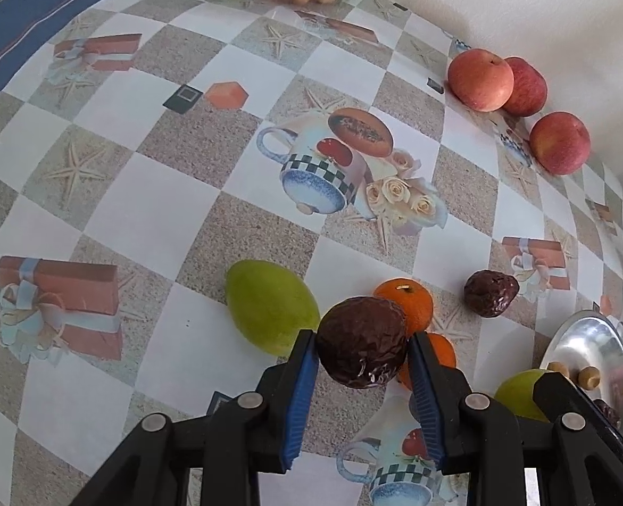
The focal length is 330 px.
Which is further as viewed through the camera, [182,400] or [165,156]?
[165,156]

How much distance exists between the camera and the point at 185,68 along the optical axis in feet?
0.687

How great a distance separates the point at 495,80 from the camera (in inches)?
10.02

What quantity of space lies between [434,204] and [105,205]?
22.7 centimetres

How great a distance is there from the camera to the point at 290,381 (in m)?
0.086

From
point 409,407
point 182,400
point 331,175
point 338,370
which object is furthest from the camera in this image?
point 331,175

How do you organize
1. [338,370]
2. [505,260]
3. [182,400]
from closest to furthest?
[338,370], [182,400], [505,260]

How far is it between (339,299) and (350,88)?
175 mm

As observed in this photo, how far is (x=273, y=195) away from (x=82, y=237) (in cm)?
12.2

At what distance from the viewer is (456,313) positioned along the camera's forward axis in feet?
0.684

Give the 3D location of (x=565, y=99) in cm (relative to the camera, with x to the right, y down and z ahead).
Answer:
(38.4, -24.5, 35.2)

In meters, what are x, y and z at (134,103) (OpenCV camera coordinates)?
(-0.130, -0.104, 0.190)

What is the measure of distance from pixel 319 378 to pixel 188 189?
0.434 feet

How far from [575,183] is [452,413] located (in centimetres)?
45.0

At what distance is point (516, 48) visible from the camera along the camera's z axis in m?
0.329

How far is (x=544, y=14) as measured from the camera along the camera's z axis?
265 mm

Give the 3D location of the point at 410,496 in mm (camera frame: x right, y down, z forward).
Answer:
(55, 151, 154)

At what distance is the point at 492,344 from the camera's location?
8.22 inches

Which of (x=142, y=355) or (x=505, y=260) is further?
(x=505, y=260)

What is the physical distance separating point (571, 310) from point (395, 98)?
269 millimetres

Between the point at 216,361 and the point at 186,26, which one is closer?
the point at 216,361

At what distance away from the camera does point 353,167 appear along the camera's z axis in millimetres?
221

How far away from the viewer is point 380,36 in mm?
302
